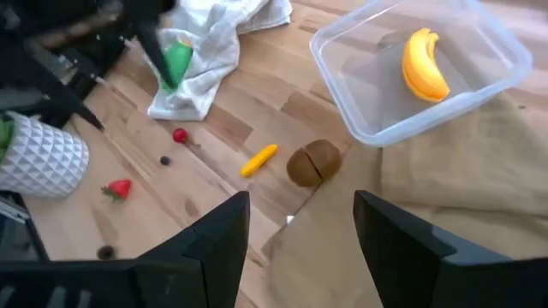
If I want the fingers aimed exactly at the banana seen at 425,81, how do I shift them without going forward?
0.155 metres to the right, then 0.023 metres up
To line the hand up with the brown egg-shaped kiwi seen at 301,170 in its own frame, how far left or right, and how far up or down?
0.016 metres to the right, then 0.075 metres down
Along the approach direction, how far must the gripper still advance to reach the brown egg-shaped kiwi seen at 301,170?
Around 0.201 metres
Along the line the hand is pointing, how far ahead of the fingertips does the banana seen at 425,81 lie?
Around 0.229 metres
